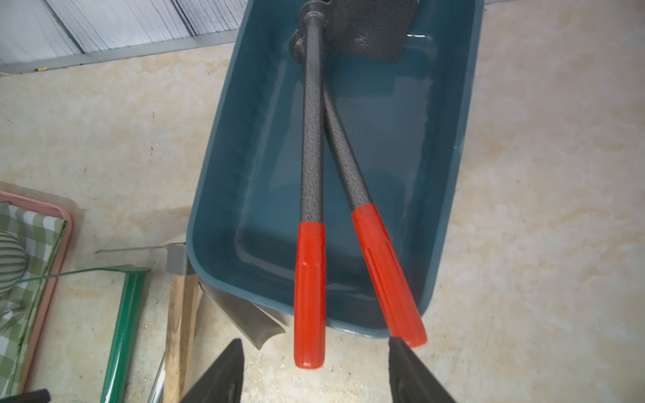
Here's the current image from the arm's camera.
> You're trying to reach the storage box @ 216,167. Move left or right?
left
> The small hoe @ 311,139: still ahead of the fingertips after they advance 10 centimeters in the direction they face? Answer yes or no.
Yes.
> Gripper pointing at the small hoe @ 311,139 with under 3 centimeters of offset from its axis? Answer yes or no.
No.
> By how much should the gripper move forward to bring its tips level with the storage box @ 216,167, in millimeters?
186
